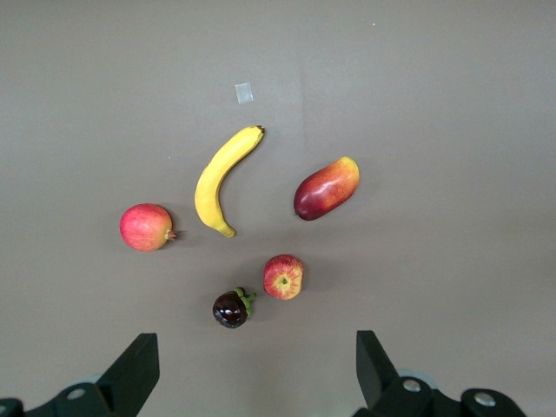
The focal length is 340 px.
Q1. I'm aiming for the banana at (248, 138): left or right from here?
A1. left

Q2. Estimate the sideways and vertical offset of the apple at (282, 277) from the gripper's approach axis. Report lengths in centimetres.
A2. The sideways and vertical offset from the gripper's axis to the apple at (282, 277) is 1.3 centimetres to the right and 7.2 centimetres down.

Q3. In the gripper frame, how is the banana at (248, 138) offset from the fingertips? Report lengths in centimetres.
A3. Using the gripper's own axes, the move from the fingertips to the banana at (248, 138) is 4.1 centimetres to the left, 14.4 centimetres up and 37.1 centimetres forward.

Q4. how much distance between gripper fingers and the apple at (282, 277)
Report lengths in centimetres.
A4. Roughly 36.6 centimetres.

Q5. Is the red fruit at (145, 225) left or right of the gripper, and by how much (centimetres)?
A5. 19.8 centimetres to the left to line up with the red fruit at (145, 225).

